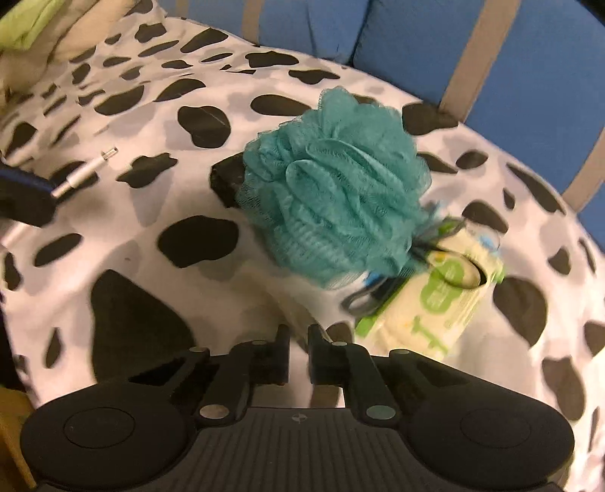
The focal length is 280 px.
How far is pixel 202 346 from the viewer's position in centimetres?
16.4

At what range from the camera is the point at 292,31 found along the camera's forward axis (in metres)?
0.364

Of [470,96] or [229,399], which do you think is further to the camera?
[470,96]

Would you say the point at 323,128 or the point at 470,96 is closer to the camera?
the point at 323,128

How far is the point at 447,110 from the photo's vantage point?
32.0cm

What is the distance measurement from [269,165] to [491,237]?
8.44 inches

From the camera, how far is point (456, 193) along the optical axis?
0.843 feet

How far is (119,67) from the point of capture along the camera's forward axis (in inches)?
15.21

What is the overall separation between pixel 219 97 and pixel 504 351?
385 millimetres

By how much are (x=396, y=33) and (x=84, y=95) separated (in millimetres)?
517

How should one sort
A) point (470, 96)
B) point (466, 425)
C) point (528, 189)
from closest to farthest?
point (466, 425) → point (528, 189) → point (470, 96)

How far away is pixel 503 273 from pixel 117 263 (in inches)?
11.48

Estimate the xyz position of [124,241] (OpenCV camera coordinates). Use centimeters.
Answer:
(-13.8, -1.7, 19.5)

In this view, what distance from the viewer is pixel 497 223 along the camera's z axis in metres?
0.233

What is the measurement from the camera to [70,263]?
17.4 cm

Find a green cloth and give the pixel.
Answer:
[27,22]

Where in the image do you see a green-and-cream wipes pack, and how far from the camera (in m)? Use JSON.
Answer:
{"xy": [434, 302], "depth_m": 0.166}

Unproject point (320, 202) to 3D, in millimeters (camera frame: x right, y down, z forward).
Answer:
(11, -32, 145)

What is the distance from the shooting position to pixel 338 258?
156 millimetres
